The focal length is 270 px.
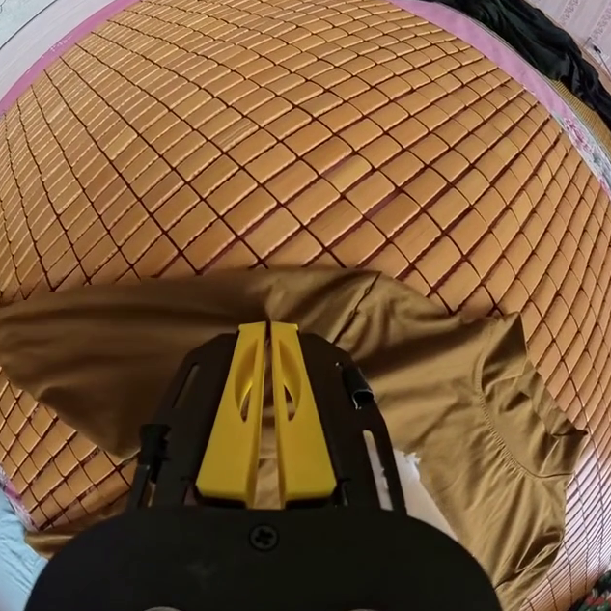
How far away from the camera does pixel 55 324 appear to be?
0.703 ft

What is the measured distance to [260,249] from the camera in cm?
24.1

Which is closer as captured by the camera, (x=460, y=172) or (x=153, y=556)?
(x=153, y=556)

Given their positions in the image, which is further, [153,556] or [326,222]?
[326,222]

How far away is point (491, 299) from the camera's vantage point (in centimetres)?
24.6

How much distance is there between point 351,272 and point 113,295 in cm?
23.2

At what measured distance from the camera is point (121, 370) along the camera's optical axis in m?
0.216

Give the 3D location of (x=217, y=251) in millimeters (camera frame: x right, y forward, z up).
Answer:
(-81, 240, 51)

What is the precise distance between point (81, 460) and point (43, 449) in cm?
7.4

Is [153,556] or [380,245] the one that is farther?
[380,245]

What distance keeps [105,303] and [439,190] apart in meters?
0.363

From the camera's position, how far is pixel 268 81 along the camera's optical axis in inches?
10.85

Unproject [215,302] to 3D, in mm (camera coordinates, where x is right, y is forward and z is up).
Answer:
(-79, 228, 3)

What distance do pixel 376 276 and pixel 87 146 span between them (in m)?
0.416

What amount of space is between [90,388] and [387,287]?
30.9 centimetres

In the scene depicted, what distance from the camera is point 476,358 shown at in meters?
0.227

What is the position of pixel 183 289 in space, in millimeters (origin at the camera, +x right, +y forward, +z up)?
(-110, 229, 16)

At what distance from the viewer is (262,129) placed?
0.859ft

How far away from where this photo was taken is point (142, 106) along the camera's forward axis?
271mm

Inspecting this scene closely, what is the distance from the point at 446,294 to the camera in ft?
0.795

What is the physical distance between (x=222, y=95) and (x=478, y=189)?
0.320 meters
